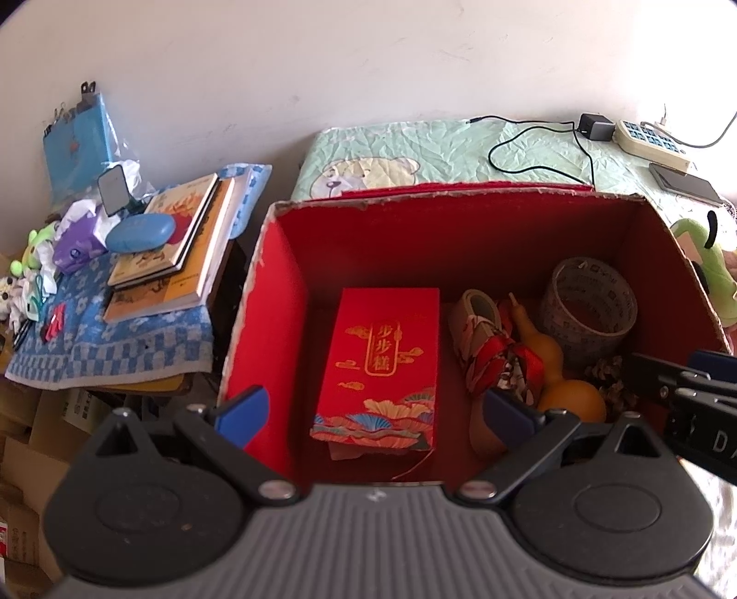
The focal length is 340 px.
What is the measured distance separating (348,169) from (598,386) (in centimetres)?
43.2

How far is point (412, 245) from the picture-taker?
261 millimetres

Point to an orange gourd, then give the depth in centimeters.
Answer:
(560, 383), 21.8 centimeters

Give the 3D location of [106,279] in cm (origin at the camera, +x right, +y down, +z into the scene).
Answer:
(-46.6, -4.5, 44.8)

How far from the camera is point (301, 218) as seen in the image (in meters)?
0.237

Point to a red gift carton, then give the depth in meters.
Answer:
(380,369), 0.243 meters

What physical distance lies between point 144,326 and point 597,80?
84.7 cm

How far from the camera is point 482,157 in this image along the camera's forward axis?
0.472 m

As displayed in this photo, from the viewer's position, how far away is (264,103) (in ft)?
1.726

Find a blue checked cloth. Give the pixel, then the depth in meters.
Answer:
(115, 350), 0.354 meters

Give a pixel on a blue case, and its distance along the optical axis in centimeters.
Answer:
(141, 233), 38.9 centimeters

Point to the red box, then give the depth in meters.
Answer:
[281, 295], 0.239 meters

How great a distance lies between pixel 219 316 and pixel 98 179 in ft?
1.338

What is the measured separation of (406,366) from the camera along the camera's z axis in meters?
0.242

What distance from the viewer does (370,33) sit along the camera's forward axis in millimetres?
430

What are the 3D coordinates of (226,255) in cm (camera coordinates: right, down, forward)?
(-20.8, -6.9, 43.3)

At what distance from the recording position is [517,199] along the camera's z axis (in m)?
0.221

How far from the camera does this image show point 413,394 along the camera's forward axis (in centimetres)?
22.9

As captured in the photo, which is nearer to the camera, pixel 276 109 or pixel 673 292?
pixel 673 292

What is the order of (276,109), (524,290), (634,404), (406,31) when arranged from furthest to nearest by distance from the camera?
(276,109) > (406,31) > (524,290) > (634,404)

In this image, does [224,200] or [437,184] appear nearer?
[437,184]

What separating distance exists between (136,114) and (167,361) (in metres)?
0.546
